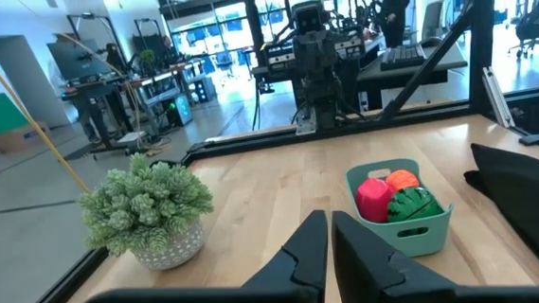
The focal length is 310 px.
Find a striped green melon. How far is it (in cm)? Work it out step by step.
Position in the image: (412, 204)
Edge pixels: (387, 207), (434, 199)
Apparent span = √((434 − 387)² + (207 − 199)²) = 48 px
Actual span ≈ 5.5 cm
Depth = focal length × actual span / apparent span = 310 × 5.5 / 48 = 35.5 cm
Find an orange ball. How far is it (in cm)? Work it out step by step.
Position in the image: (402, 179)
Edge pixels: (387, 183), (415, 176)
Apparent span = √((415 − 387)² + (183 − 176)²) = 29 px
Actual span ≈ 3.8 cm
Depth = focal length × actual span / apparent span = 310 × 3.8 / 29 = 40.6 cm
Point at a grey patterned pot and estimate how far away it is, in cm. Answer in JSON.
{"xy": [185, 244], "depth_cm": 40.0}
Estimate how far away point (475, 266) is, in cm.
32.6
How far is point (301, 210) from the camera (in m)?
0.494
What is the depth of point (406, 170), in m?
0.456
